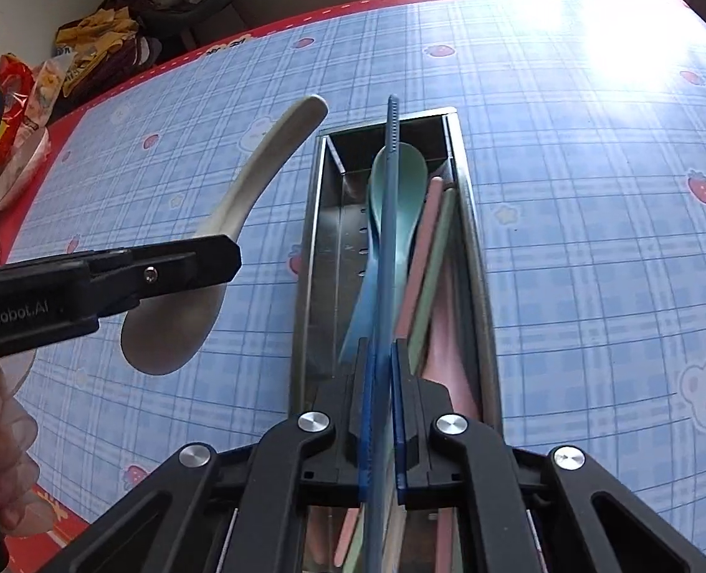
<question>Estimate the real-world distance between pixel (176, 96) and pixel (227, 184).</question>
<answer>9.7 inches</answer>
<question>Pixel (181, 434): more than 4 inches from the lens or not?</question>
<answer>Yep</answer>
<question>Tell me the distance from the viewpoint to pixel (158, 88).</question>
<answer>18.8 inches</answer>
<question>How far off is pixel (176, 96) from whoever took this picture?</question>
<answer>17.3 inches</answer>
<question>How far off is pixel (158, 88) from pixel (172, 35)?</question>
<answer>22.1 inches</answer>
<question>What's the range from the camera to pixel (172, 35)?</question>
<answer>32.3 inches</answer>
